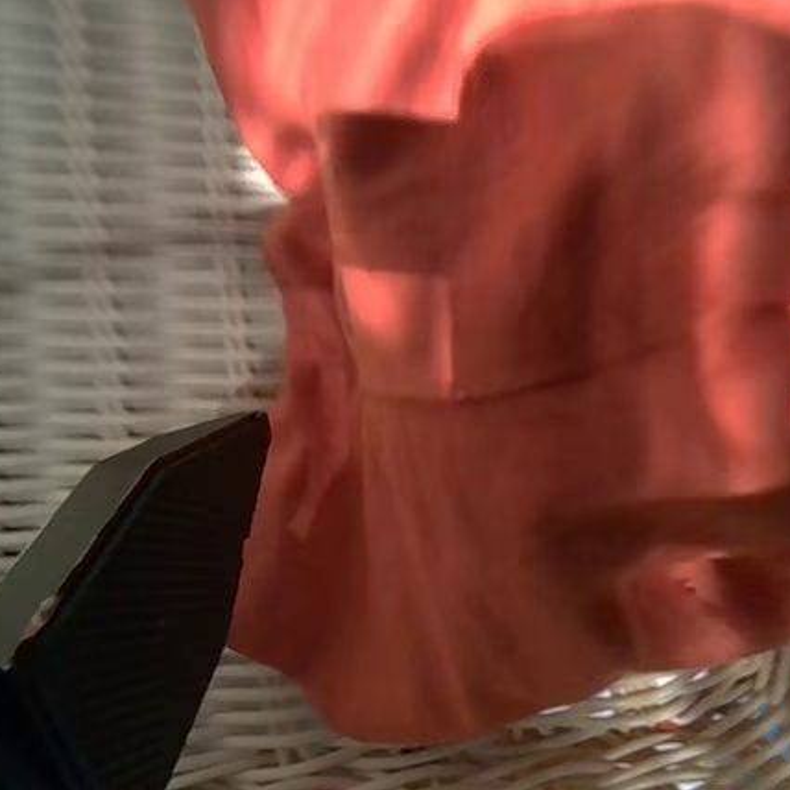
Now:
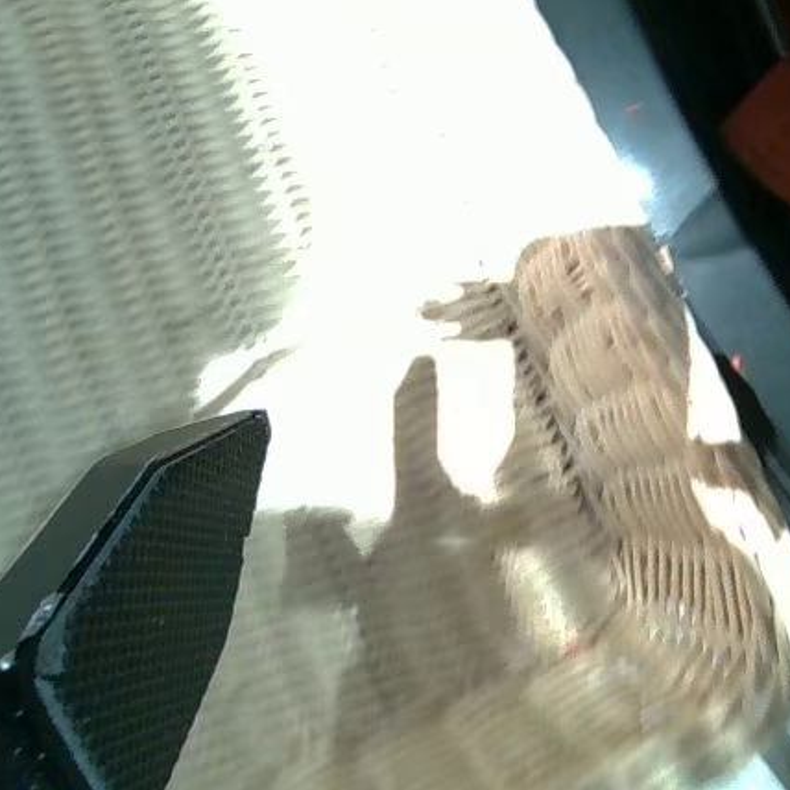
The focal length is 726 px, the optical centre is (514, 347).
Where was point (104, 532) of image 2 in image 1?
on the gripper
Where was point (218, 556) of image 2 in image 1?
on the gripper
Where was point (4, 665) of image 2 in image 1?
on the gripper
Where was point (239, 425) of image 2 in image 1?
on the gripper
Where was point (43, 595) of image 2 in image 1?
on the gripper
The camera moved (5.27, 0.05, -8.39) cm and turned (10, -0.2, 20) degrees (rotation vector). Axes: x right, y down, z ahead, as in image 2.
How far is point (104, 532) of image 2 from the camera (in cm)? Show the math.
In image 1: it moves with the camera, so can't triangulate
Estimated depth ~ 6.7 cm
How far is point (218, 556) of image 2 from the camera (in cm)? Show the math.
In image 1: it moves with the camera, so can't triangulate
Estimated depth ~ 8.7 cm
